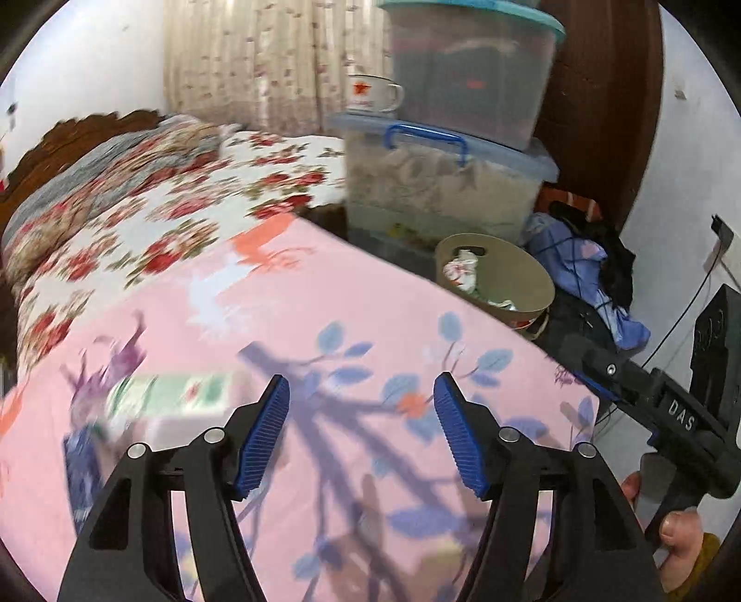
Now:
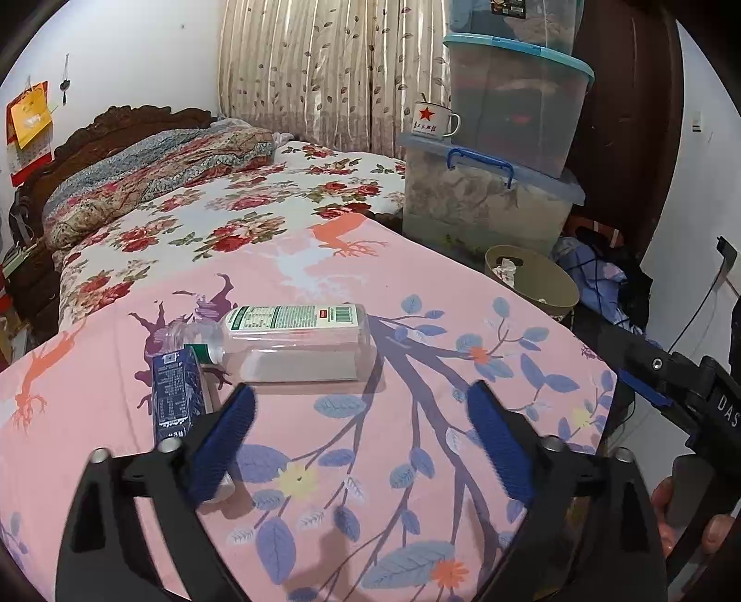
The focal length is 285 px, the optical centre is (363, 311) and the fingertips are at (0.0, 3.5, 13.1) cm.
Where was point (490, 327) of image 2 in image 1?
[432, 360]
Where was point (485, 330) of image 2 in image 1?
[424, 365]
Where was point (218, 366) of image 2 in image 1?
[118, 443]
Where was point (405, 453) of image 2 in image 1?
[308, 542]
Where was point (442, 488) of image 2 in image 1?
[353, 581]
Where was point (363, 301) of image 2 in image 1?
[271, 339]
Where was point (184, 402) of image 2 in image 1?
[86, 492]
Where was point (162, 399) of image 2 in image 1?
[70, 488]
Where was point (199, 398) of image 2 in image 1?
[99, 485]
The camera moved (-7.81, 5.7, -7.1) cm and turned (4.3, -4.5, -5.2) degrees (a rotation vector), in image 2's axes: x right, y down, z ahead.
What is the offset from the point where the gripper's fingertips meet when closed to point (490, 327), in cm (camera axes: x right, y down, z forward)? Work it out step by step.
In image 1: (432, 360)
Lens distortion: small
Corrected for the turn = (432, 360) rotated by (-4.3, 4.5, 5.2) degrees = (452, 391)
Disparity in y = 391 - 327 = 64 px
Pixels from centre = 391 - 311 = 80 px
Depth = (focal length * move down - pixels from centre * move ahead) / disparity = (285 * 5.7 - 80 * (-7.1)) / 64 = (1624.5 - (-568)) / 64 = 2192.5 / 64 = 34.3 cm
Right of the camera: about 16.5 cm
Down from the camera: about 2.1 cm
From the fingertips = (right, down, depth) - fingertips = (16.5, 2.1, 34.3) - (0.0, 3.5, 13.1) = (16.5, -1.4, 21.2) cm
Would closing now pinch that exact spot? no
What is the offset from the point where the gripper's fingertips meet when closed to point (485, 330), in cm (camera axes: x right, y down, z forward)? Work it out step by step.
In image 1: (424, 365)
Lens distortion: small
Corrected for the turn = (424, 365) rotated by (-4.3, 4.5, 5.2) degrees = (443, 395)
Disparity in y = 395 - 330 = 65 px
Pixels from centre = 395 - 311 = 84 px
Depth = (focal length * move down - pixels from centre * move ahead) / disparity = (285 * 5.7 - 84 * (-7.1)) / 65 = (1624.5 - (-596.4)) / 65 = 2220.9 / 65 = 34.2 cm
Right of the camera: about 15.7 cm
Down from the camera: about 2.4 cm
From the fingertips = (right, down, depth) - fingertips = (15.7, 2.4, 34.2) - (0.0, 3.5, 13.1) = (15.7, -1.1, 21.1) cm
Would closing now pinch that exact spot? no
